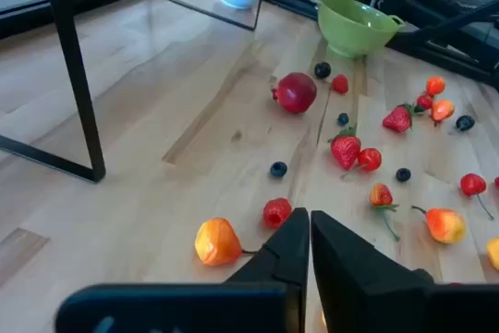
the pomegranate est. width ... 4.8 cm
